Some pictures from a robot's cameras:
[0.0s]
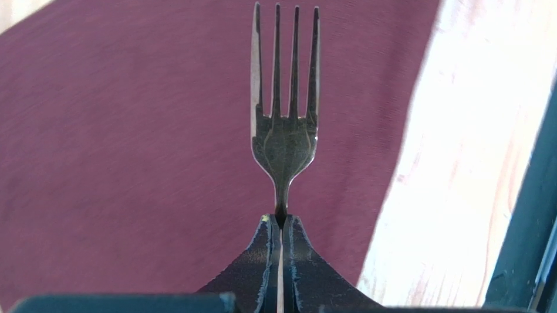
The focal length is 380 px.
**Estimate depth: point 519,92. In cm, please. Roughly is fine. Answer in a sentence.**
Its depth is about 23 cm.

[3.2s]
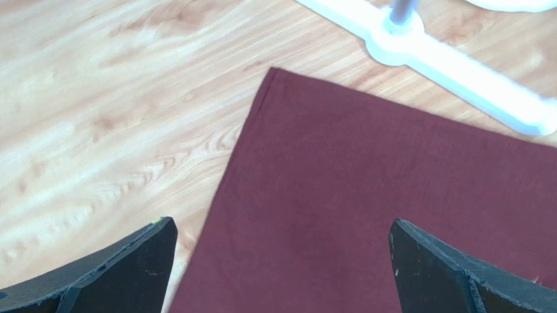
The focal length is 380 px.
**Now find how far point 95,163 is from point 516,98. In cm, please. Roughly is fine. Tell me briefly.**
About 45 cm apart.

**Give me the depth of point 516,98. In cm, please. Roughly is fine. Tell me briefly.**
Around 39 cm.

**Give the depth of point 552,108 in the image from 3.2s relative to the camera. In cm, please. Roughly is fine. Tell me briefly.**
Maybe 38 cm.

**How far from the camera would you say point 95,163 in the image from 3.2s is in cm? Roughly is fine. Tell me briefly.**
Approximately 42 cm.

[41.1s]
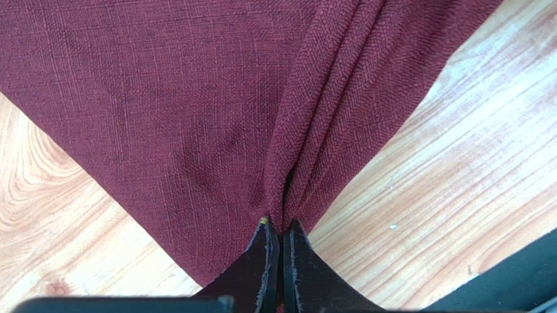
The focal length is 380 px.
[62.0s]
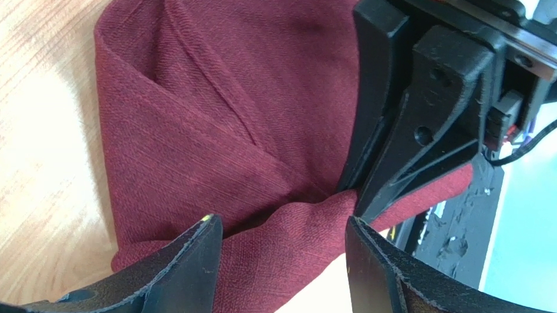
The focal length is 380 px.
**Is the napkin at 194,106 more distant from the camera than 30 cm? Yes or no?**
No.

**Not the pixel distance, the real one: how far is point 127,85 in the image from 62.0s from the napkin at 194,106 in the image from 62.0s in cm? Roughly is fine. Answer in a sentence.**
They're about 3 cm apart.

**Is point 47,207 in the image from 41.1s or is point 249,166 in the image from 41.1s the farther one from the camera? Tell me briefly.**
Probably point 47,207 in the image from 41.1s.

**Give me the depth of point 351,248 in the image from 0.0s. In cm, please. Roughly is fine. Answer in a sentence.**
Point 351,248 in the image from 0.0s sits about 25 cm away.

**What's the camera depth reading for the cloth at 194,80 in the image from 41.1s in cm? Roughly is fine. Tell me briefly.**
Depth: 16 cm.

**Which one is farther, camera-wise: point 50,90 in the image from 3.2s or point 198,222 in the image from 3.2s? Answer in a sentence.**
I'd go with point 50,90 in the image from 3.2s.

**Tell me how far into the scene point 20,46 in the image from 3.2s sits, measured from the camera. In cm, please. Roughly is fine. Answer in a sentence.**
That's 48 cm.

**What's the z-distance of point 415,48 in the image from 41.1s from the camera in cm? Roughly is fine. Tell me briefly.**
13 cm.

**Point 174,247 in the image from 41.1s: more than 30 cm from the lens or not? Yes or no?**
No.

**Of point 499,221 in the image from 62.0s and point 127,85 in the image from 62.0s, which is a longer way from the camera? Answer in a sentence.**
That's point 499,221 in the image from 62.0s.

